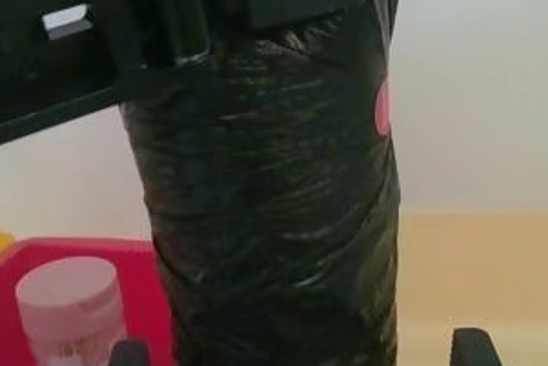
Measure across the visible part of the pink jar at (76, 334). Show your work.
Actual size: about 4.5 cm
Opposite edges: (31, 344), (124, 325)
Size in the image = sqrt((124 - 31)^2 + (344 - 325)^2) = 95 px
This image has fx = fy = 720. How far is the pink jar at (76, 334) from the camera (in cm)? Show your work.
Depth = focal length * actual size / size in the image = 720 * 4.5 / 95 = 34.1 cm
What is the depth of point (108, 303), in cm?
35.1
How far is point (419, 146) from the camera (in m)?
0.434
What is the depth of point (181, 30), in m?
0.104
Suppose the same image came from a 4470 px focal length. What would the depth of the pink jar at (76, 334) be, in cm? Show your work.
Depth = focal length * actual size / size in the image = 4470 * 4.5 / 95 = 211.7 cm
